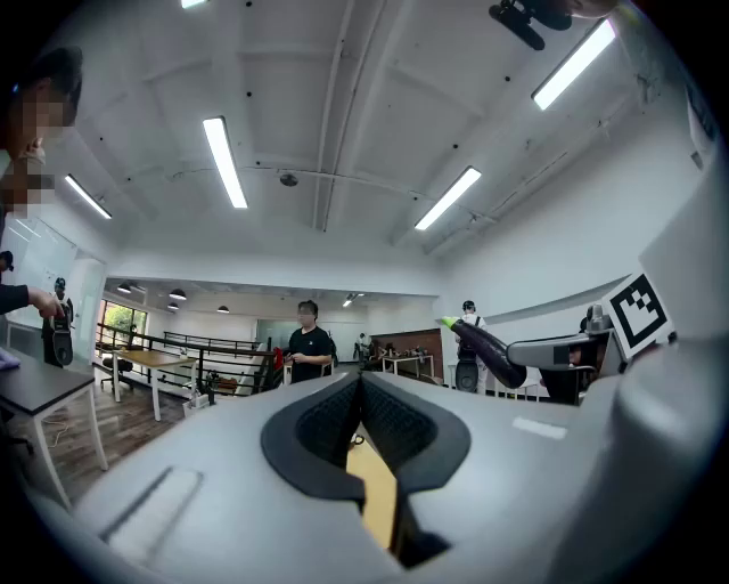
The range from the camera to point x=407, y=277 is 3.9 meters.
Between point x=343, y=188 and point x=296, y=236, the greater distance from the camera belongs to point x=296, y=236.
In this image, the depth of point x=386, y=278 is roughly 3.8 meters.
